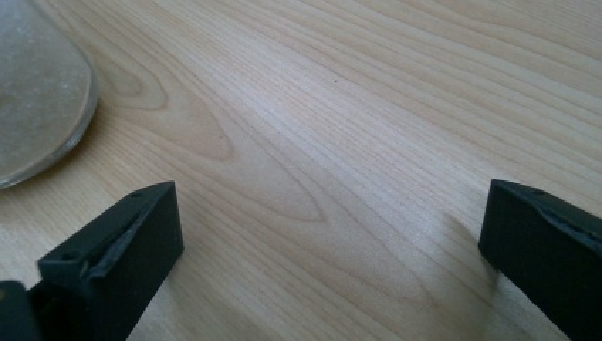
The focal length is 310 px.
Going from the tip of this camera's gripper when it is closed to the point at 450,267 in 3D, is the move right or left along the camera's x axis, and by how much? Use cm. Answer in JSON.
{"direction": "right", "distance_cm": 4.2}

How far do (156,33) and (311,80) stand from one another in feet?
0.306

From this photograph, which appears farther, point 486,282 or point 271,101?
point 271,101

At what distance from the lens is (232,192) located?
0.123 metres

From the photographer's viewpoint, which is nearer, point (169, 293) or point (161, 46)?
point (169, 293)

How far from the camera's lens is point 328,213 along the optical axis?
0.116 m

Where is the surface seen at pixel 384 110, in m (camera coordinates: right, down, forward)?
(0.036, -0.026, 0.133)

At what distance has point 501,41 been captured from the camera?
14.3 centimetres

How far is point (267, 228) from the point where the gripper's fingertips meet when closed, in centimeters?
2.6

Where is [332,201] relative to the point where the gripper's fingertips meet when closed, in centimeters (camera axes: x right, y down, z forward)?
(0.3, 0.5, 0.5)

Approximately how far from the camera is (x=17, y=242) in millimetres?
123

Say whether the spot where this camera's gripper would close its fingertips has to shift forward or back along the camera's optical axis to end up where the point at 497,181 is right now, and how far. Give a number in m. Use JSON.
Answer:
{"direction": "back", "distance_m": 0.030}

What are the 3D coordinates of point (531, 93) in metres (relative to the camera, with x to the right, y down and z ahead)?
(0.098, -0.033, 0.130)

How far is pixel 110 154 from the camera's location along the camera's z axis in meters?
0.136

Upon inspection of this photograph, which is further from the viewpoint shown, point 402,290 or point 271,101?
point 271,101

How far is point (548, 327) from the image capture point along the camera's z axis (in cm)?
9.2

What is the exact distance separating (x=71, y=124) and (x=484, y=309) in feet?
0.532

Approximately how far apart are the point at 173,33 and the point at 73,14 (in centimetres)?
7.0

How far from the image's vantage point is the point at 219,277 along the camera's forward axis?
0.109m

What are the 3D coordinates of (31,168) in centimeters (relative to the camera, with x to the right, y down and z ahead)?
(-10.2, -0.1, 11.6)

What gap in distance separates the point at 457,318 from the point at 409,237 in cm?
2.8

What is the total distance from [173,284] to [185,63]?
10.6 cm

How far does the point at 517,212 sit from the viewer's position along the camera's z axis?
0.242 ft

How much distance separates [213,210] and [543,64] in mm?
155

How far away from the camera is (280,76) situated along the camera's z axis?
14.6 cm
